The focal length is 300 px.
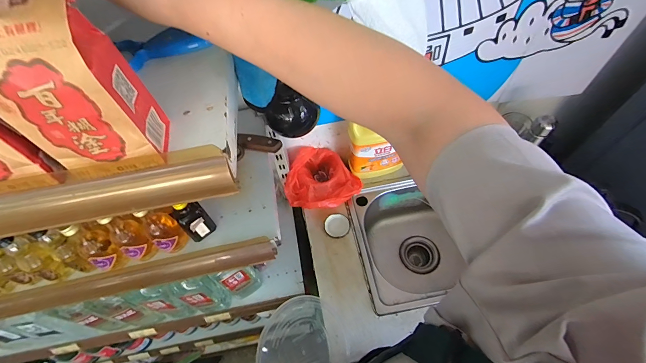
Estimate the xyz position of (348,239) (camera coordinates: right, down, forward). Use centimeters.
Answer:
(6.3, 14.2, 74.4)

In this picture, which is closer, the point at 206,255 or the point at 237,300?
the point at 206,255

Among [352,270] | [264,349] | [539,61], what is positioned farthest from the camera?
[539,61]

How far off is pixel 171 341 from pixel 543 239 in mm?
1168

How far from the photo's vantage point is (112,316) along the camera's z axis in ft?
2.07

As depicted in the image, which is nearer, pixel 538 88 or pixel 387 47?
pixel 387 47

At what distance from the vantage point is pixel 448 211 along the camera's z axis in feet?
0.73

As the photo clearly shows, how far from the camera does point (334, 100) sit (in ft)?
0.82

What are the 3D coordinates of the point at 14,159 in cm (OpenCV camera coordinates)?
(-21.0, -1.5, 20.6)

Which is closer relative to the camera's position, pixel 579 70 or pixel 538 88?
pixel 579 70

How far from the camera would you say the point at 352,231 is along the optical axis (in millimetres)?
753

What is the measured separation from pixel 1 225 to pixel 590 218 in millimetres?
427

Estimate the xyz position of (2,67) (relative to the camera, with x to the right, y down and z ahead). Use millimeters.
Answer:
(-169, -60, 159)

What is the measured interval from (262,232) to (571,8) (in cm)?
67.7

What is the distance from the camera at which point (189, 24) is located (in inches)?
9.58

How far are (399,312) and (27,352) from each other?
0.89 metres

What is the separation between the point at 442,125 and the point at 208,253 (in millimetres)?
358

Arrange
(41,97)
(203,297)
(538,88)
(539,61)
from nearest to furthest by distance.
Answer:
1. (41,97)
2. (203,297)
3. (539,61)
4. (538,88)

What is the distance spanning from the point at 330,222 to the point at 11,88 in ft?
2.15

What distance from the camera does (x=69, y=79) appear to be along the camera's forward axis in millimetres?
167

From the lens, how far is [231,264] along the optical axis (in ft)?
1.44

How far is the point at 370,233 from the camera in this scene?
921 millimetres

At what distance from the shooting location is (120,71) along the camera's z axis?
0.676ft
